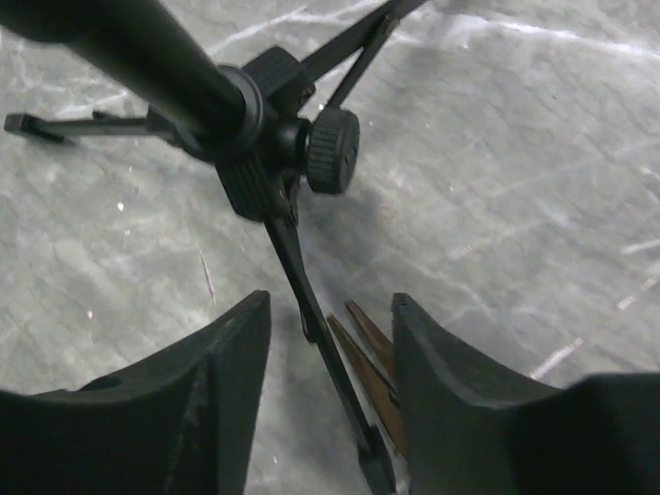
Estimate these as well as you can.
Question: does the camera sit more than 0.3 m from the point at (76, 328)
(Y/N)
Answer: N

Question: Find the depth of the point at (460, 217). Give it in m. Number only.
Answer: 0.16

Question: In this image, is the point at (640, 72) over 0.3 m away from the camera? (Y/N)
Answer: N

